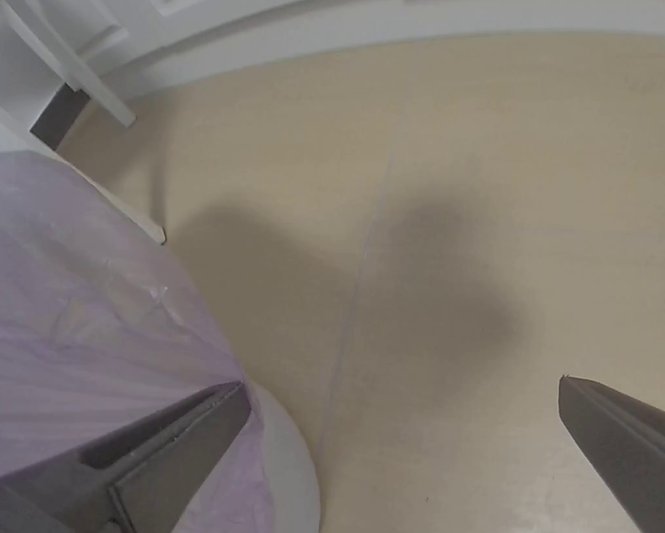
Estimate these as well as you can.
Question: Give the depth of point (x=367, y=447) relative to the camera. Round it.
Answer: 22cm

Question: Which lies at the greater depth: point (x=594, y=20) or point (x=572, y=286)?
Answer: Point (x=594, y=20)

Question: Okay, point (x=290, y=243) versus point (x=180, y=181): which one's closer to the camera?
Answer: Point (x=290, y=243)

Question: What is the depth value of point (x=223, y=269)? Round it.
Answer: 33cm

